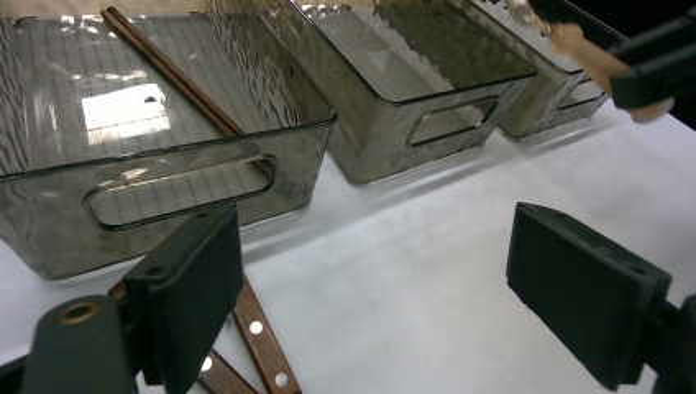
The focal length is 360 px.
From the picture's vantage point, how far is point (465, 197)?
0.279m

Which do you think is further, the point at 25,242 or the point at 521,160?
the point at 521,160

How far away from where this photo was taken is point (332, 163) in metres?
0.270

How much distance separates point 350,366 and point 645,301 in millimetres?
148

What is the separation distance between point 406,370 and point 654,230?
27.0 cm

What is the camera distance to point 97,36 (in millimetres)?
299

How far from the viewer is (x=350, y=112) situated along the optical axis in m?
0.230

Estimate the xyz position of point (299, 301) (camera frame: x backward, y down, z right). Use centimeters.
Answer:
(-19.8, 5.8, -2.7)

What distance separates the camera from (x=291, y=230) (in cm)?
22.5

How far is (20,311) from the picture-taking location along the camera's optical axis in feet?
0.542

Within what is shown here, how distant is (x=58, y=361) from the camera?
0.164ft

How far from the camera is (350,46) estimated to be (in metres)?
0.381

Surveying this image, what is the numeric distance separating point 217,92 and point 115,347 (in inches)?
10.55

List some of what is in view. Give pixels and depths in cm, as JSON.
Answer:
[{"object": "brown chopstick", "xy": [173, 74], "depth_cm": 28.2}]

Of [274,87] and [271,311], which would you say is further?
[274,87]

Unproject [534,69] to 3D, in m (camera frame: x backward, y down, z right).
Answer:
(-0.268, -0.097, 0.141)

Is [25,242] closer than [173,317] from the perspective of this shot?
No

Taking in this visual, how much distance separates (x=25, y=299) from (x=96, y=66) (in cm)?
19.1
